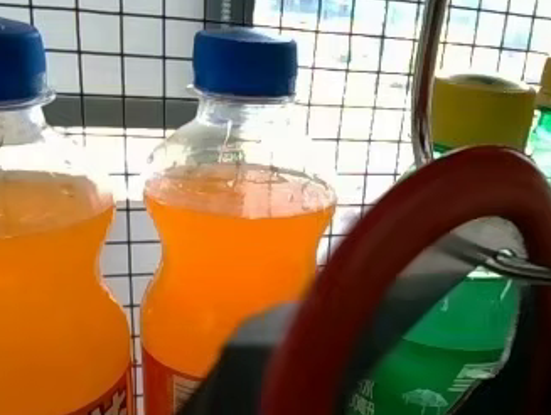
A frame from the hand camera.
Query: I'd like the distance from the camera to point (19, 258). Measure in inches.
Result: It's 7.0 inches away.
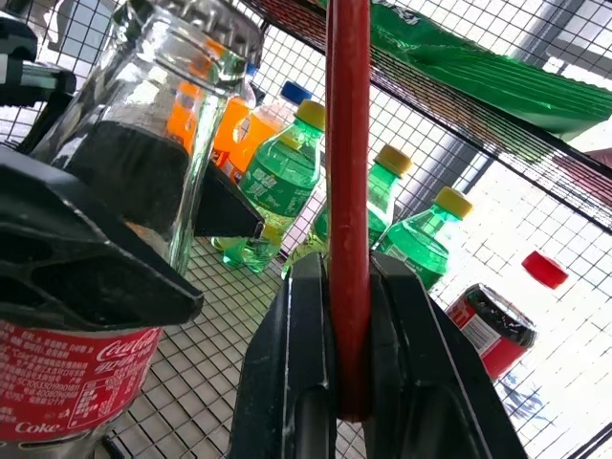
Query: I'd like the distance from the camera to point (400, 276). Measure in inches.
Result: It's 3.0 inches away.
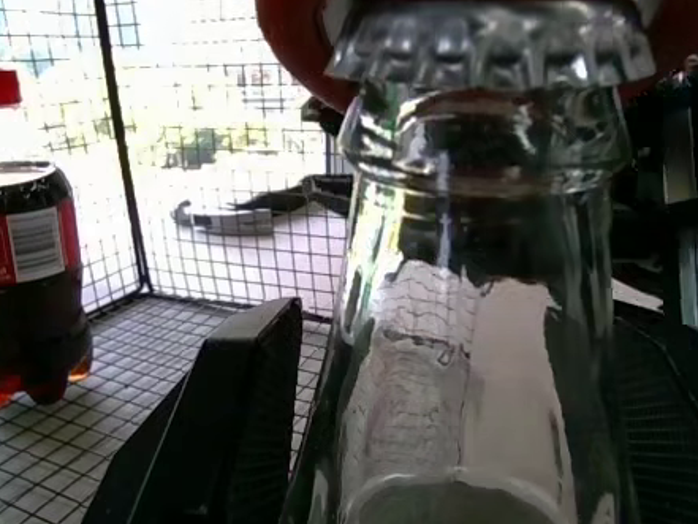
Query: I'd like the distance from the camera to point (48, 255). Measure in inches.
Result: It's 11.4 inches away.
